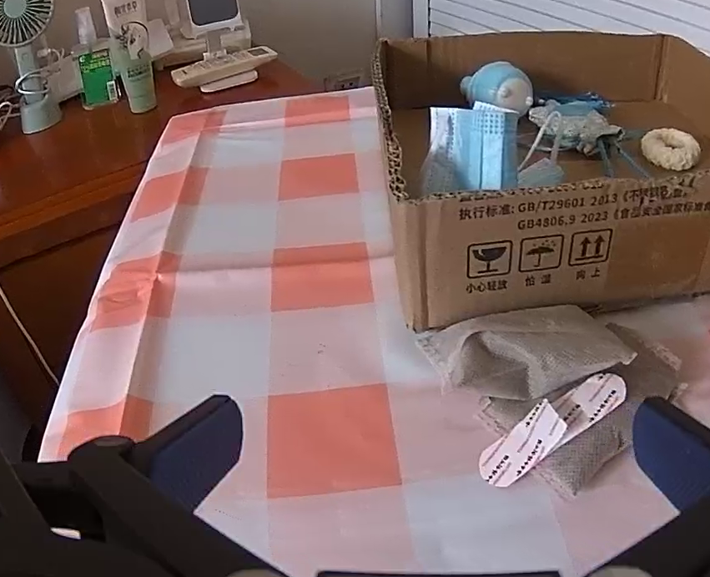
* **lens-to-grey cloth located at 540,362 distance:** 24.9 cm
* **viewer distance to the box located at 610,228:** 27.0 cm
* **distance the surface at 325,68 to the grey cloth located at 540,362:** 95.4 cm
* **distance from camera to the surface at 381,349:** 30.4 cm
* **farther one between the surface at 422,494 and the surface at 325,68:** the surface at 325,68
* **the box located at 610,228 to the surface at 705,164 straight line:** 17.3 cm
